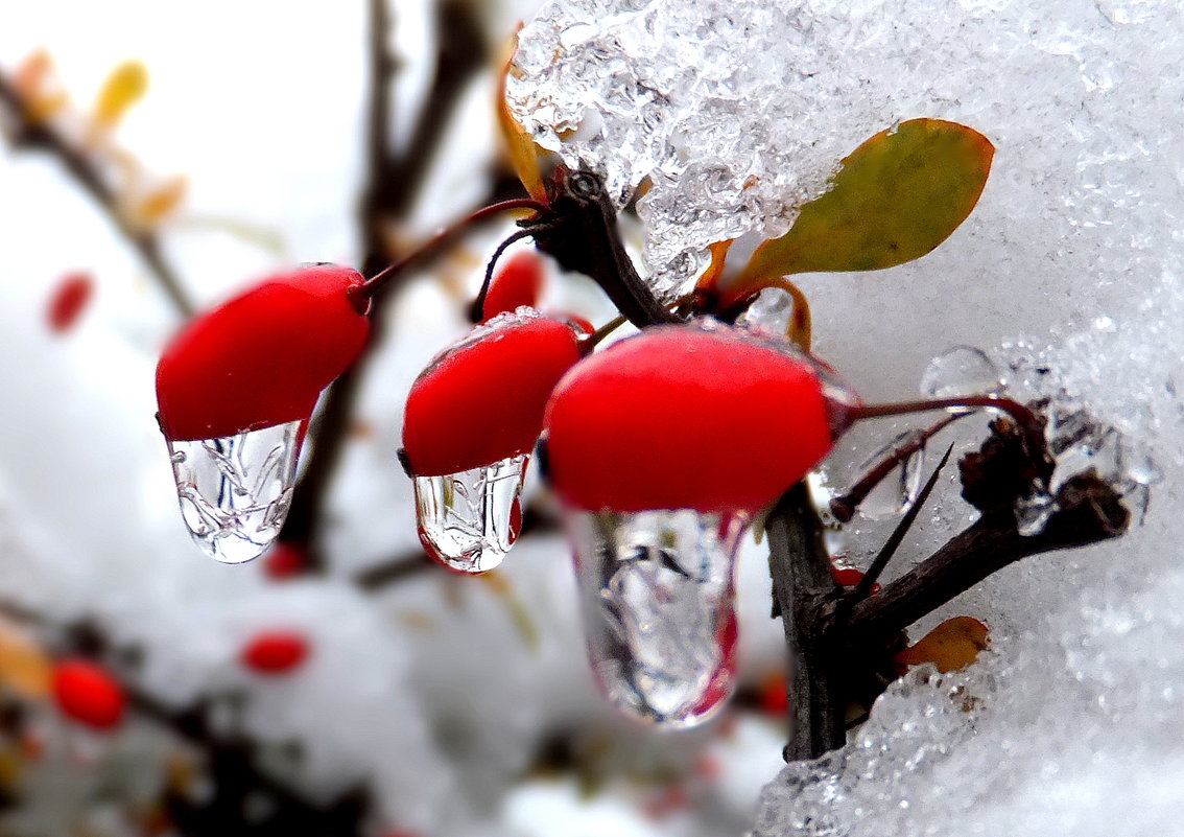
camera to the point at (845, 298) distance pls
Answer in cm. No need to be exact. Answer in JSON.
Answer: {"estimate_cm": 6}
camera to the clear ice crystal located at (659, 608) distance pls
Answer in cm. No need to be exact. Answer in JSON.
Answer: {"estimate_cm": 5}
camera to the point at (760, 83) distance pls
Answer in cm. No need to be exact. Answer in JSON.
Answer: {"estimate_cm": 6}
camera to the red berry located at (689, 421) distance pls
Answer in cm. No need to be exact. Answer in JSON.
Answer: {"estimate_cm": 4}
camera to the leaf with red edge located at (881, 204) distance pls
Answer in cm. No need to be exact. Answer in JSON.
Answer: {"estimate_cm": 6}
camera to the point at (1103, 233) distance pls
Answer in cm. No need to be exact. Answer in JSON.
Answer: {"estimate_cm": 6}
